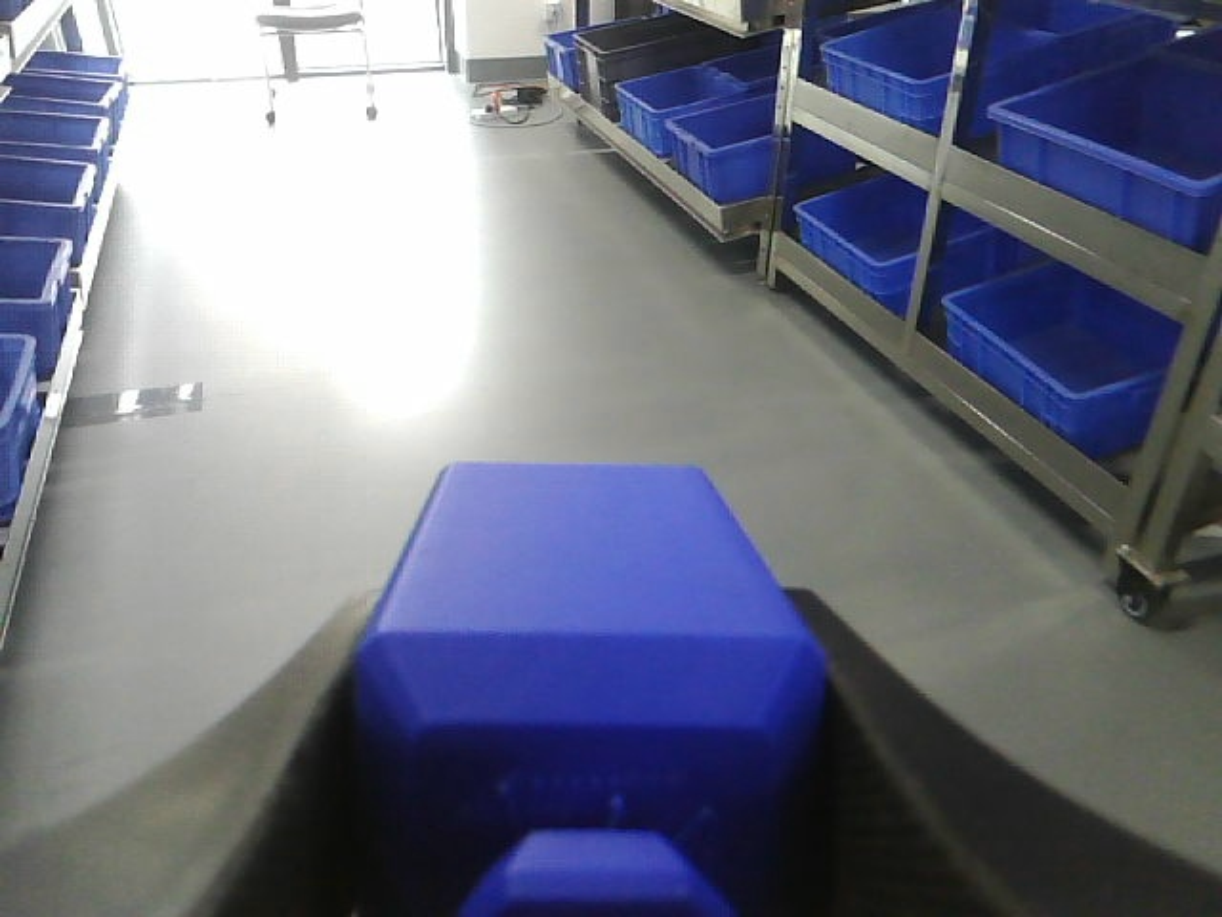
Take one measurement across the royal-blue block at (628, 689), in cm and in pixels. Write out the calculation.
True span ≈ 4.5 cm
Opposite edges: (354, 689), (827, 689)
Apparent span = 827 − 354 = 473 px
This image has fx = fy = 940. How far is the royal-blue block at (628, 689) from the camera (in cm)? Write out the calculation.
Distance from the camera = focal length × true span / apparent span = 940 × 4.5 / 473 = 8.9 cm
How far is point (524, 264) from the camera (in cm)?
282.8
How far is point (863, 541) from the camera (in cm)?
171.2
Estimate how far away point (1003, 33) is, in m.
1.810
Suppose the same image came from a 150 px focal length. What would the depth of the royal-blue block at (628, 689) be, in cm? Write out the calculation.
Distance from the camera = focal length × true span / apparent span = 150 × 4.5 / 473 = 1.4 cm
